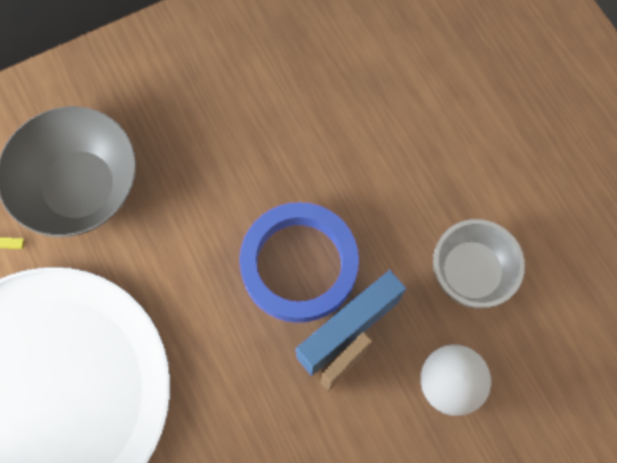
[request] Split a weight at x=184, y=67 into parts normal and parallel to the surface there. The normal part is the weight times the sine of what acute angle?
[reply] Approximately 90°.
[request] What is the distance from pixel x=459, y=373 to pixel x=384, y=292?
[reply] Approximately 3 inches.
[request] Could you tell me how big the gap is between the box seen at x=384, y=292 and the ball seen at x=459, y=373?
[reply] Approximately 2 inches.
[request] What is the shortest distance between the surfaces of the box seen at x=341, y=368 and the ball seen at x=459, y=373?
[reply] Approximately 2 inches.
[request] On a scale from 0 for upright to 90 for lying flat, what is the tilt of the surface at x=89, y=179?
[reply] Approximately 90°.
